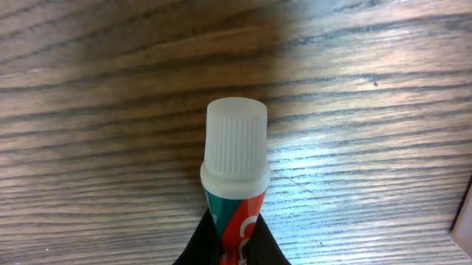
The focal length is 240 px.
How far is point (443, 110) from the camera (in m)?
0.077
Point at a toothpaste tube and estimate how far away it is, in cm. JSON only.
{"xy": [234, 173], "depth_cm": 6.4}
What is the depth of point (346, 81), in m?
0.073
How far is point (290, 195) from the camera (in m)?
0.093
